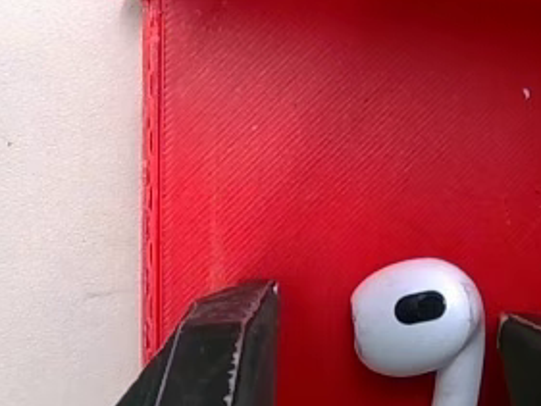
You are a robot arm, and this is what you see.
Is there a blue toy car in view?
no
